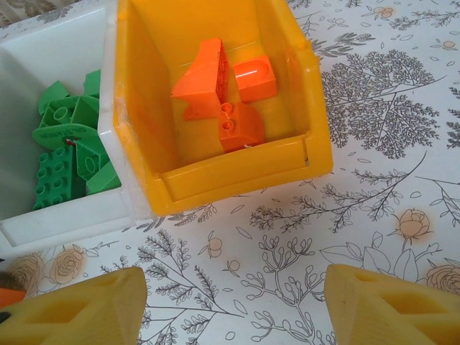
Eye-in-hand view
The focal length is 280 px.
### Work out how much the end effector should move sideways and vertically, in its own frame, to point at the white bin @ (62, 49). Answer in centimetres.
left: 15.1 centimetres and up: 6.6 centimetres

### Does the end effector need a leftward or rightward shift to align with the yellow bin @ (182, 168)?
left

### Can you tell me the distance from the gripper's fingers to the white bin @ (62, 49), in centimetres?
26.1 centimetres

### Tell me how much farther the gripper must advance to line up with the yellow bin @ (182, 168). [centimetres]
9.2 centimetres

